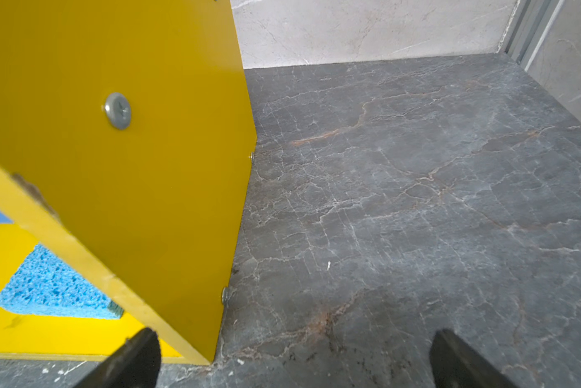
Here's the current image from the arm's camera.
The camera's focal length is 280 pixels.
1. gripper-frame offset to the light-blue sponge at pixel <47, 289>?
Left: 15.2 cm / down: 4.6 cm / forward: 6.6 cm.
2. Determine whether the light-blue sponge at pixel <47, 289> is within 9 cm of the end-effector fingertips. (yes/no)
No.
